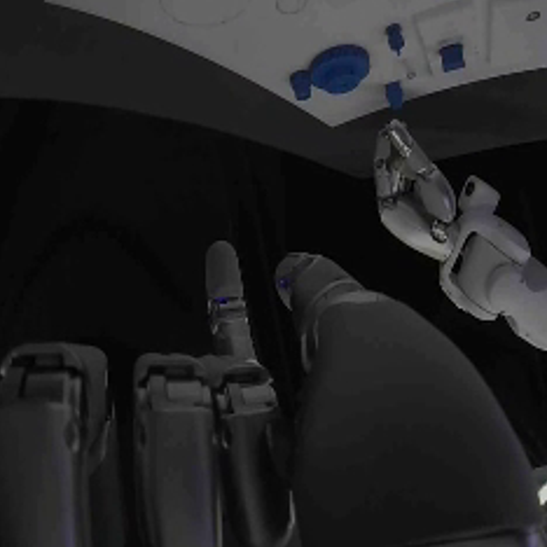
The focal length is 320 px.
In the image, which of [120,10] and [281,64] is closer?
[120,10]

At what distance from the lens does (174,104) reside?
320 millimetres

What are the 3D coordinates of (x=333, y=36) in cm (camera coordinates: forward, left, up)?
(24.9, -4.9, 16.9)

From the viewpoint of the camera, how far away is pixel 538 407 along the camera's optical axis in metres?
0.91

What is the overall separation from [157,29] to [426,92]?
12.92 inches

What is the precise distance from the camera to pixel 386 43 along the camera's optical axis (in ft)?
0.86

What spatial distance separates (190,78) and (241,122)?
0.13 metres

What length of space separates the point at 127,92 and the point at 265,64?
0.13 meters

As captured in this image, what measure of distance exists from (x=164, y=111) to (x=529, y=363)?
1.27 meters

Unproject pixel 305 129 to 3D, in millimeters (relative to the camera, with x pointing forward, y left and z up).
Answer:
(466, -46, 177)

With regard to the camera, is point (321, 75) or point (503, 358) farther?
point (503, 358)

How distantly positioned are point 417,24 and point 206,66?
7.37 inches

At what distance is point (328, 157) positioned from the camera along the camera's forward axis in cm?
62.8

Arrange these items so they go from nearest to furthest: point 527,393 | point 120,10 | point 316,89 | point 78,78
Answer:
point 120,10, point 78,78, point 316,89, point 527,393

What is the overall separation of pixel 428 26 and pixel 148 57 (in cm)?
23.6

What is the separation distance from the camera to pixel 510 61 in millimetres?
269

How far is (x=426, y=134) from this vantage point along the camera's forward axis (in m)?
0.54

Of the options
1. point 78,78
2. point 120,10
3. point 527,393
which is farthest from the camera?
point 527,393

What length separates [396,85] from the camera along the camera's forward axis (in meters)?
0.33

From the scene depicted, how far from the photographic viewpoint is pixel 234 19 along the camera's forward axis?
0.21 m

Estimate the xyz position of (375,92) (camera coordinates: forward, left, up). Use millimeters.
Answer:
(362, -123, 184)

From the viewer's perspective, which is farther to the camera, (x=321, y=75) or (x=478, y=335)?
(x=478, y=335)

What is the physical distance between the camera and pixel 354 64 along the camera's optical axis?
27.1 cm
